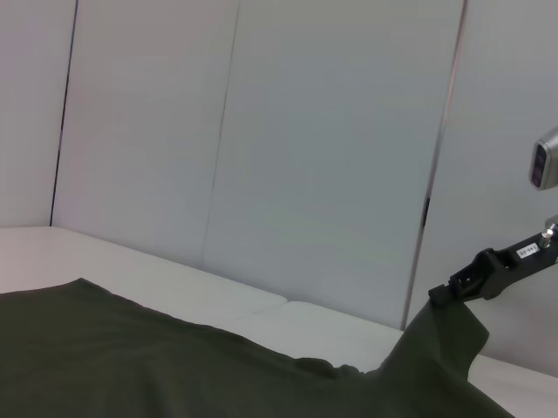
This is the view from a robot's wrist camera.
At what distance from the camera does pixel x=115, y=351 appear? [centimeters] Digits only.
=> 55.0
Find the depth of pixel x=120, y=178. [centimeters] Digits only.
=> 109.0
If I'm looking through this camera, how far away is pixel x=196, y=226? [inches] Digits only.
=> 39.8
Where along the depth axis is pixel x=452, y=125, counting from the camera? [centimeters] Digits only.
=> 78.8
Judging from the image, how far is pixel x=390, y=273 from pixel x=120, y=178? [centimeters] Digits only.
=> 58.2
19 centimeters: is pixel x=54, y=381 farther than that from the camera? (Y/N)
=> Y.
